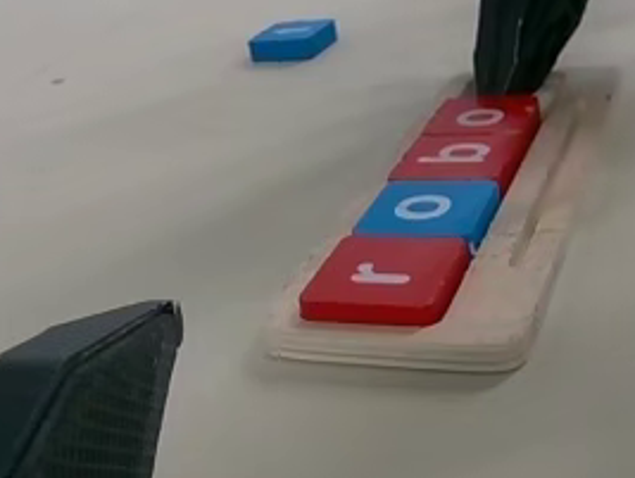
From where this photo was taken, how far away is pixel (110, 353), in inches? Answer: 3.3 in.
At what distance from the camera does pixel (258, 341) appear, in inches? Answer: 8.5 in.
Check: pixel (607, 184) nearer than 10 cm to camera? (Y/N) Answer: N.
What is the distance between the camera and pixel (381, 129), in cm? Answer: 30.9 cm.
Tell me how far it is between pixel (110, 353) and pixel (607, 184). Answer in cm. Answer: 19.3 cm.
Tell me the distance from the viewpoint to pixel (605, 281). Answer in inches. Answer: 8.1 in.
